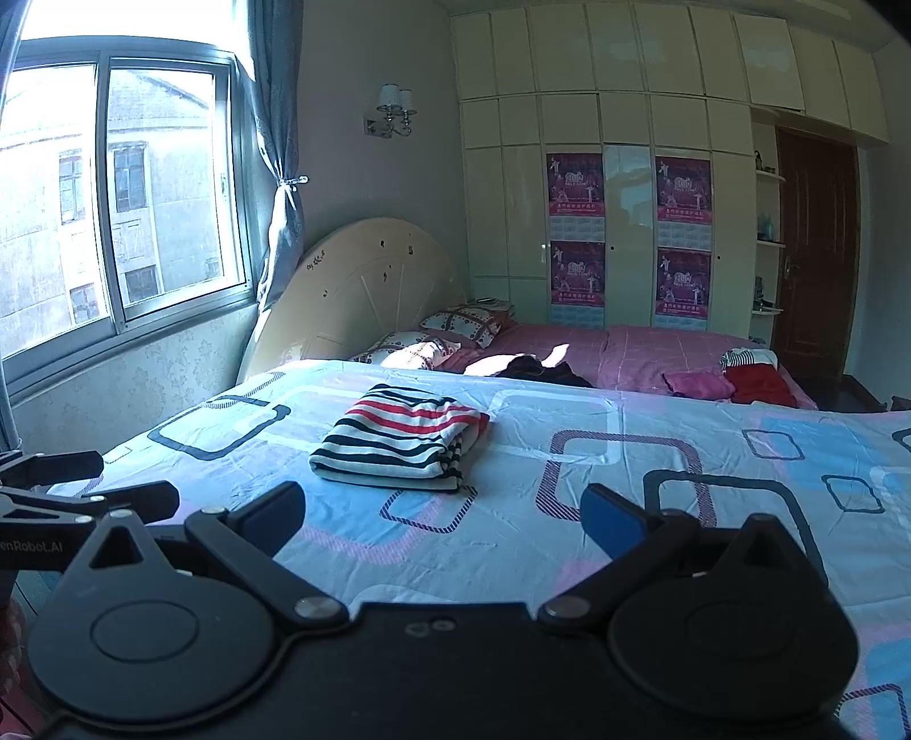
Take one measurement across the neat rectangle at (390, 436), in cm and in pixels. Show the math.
Physical size ≈ 22.4 cm
Opposite edges: (330, 430), (473, 446)
Apparent size = √((473 − 330)² + (446 − 430)²) = 144 px
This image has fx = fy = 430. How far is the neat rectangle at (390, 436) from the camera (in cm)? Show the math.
Distance from the camera = focal length × physical size / apparent size = 430 × 22.4 / 144 = 66.9 cm
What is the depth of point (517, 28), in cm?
217.8
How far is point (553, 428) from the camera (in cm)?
70.7
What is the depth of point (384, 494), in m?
0.56
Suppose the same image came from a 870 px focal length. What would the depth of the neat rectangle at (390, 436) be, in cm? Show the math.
Distance from the camera = focal length × physical size / apparent size = 870 × 22.4 / 144 = 135.3 cm
